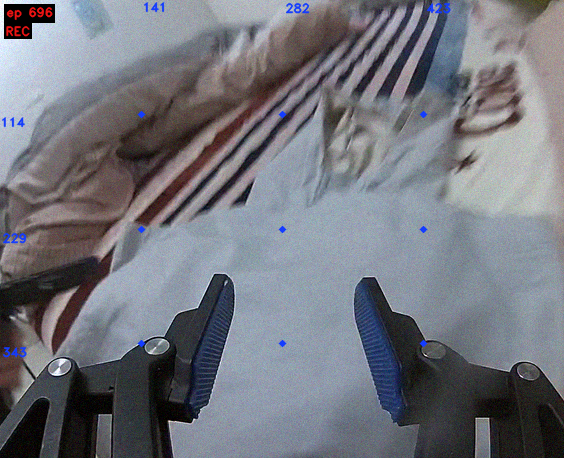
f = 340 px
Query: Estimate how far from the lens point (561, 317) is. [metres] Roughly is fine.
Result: roughly 0.17 m
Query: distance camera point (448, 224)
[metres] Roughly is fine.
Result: roughly 0.29 m
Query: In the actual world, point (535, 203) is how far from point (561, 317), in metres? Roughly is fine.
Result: roughly 0.15 m
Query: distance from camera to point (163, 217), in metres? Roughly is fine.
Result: roughly 0.60 m
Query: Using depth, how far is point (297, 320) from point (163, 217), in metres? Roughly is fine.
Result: roughly 0.41 m
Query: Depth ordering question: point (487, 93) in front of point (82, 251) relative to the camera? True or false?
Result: true
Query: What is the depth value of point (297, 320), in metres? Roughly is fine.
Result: roughly 0.29 m
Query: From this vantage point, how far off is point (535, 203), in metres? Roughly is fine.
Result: roughly 0.27 m
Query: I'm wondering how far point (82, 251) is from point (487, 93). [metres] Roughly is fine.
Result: roughly 0.81 m
